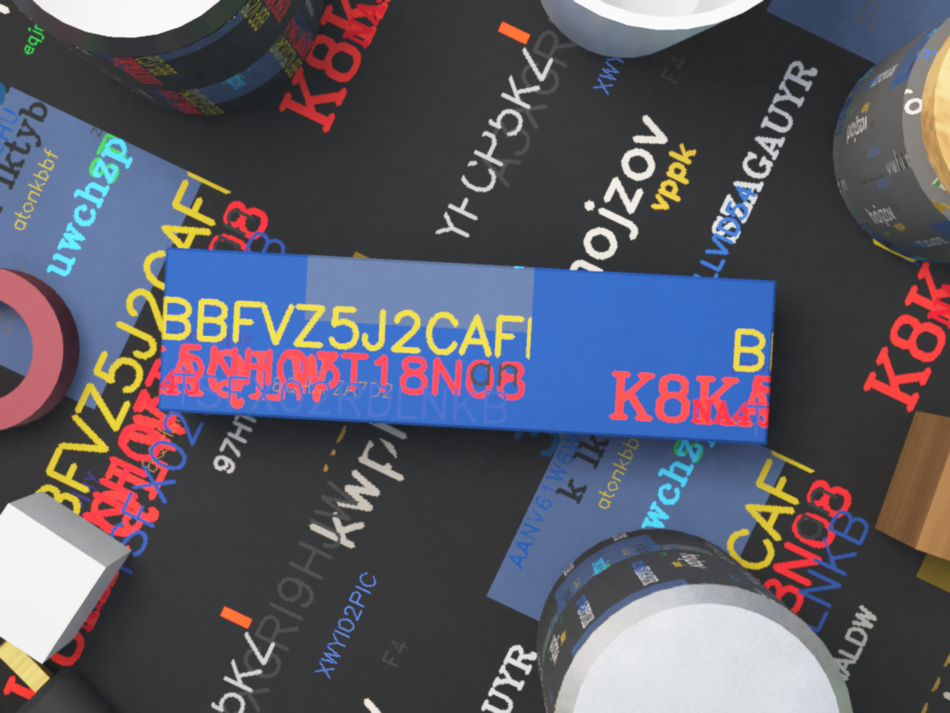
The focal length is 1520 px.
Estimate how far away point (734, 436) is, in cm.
43.7
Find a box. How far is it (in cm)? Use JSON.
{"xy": [467, 345], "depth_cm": 43.7}
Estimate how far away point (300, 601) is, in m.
0.48
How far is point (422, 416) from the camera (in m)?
0.44
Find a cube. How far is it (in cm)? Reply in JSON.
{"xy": [51, 573], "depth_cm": 44.3}
